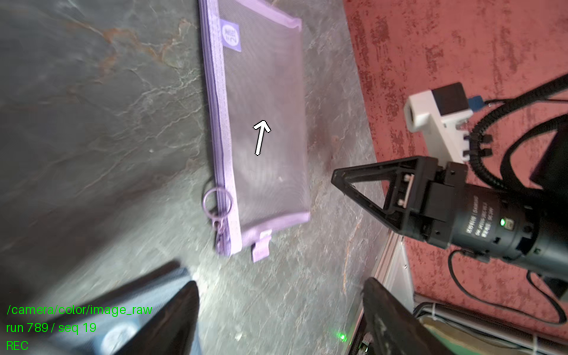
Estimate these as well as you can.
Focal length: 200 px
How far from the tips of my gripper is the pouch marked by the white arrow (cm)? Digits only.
14.8
